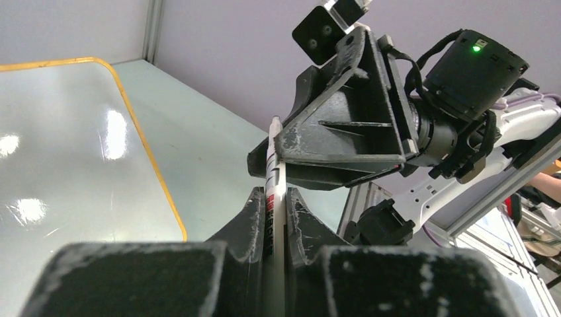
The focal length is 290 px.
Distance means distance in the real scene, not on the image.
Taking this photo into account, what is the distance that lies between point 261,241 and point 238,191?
1.673ft

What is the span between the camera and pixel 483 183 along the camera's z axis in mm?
689

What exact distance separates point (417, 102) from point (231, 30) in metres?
0.649

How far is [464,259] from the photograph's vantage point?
0.110 ft

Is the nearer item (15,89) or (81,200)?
(15,89)

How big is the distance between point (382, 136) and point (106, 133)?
31.5 cm

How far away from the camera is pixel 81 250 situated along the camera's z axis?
3.5 centimetres

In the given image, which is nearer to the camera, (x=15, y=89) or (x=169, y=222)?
(x=15, y=89)

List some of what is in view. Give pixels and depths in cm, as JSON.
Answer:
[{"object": "white marker", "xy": [272, 166], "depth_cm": 13.7}]

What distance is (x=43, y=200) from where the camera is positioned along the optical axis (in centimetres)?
27.7

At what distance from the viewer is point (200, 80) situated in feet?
2.814

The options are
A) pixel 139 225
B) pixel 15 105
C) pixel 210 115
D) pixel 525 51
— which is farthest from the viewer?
pixel 210 115

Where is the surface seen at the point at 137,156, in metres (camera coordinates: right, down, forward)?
(-0.188, -0.003, 0.366)

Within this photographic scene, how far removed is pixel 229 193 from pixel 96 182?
0.891ft

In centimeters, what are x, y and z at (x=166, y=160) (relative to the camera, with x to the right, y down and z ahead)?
(-23.2, 0.2, 56.6)

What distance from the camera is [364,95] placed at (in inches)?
7.40

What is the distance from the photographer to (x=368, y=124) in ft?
0.555

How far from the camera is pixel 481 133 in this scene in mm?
283
